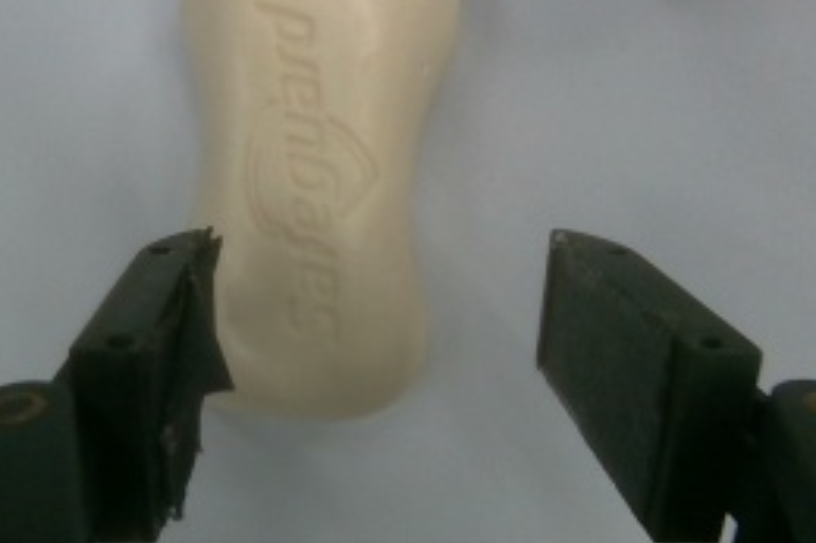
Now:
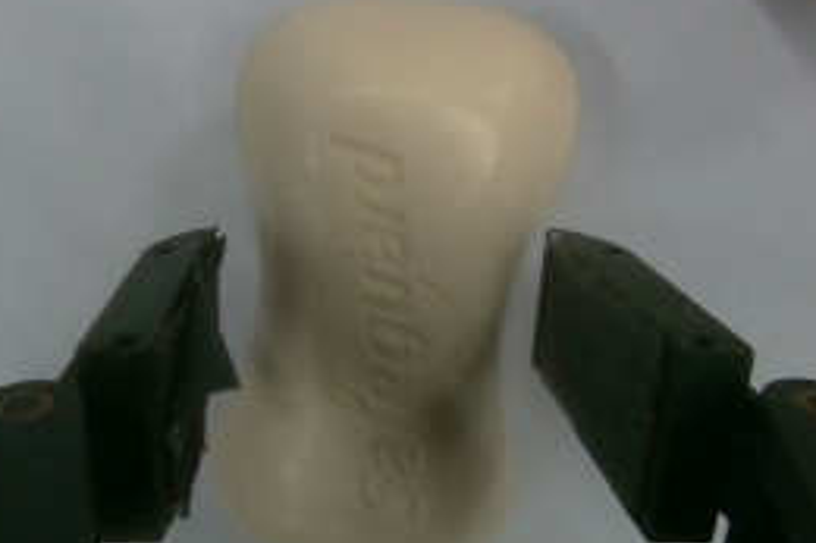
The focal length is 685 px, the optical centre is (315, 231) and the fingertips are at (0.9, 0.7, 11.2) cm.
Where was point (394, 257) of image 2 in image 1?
[309, 102]
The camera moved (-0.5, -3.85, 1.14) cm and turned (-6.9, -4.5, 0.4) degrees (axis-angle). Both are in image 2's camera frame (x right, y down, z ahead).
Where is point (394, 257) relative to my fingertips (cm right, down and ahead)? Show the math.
Match in image 1: (309, 102)
Lens distortion: small
Corrected for the turn = (309, 102) rotated by (6.9, 4.5, -0.4) degrees = (362, 14)
Shift in y = 14 - 257 = -243 px
Pixels from centre = 14 - 231 = -217 px
Depth = (focal length * move down - pixels from centre * move ahead) / shift = (685 * (-3.85) - (-217) * 1.14) / (-243) = (-2637.25 - (-247.38)) / (-243) = -2389.87 / (-243) = 9.8 cm
Right of the camera = (x - centre x) * depth / focal length = (394 - 315) * 9.8 / 685 = 1.1 cm
Down from the camera = (y - centre y) * depth / focal length = (257 - 231) * 9.8 / 685 = 0.4 cm
From the fingertips = (right, down, depth) - fingertips = (1.1, 0.4, 9.8) - (0.9, 0.7, 11.2) = (0.2, -0.3, -1.4) cm
Would the fingertips close on that exact spot? yes
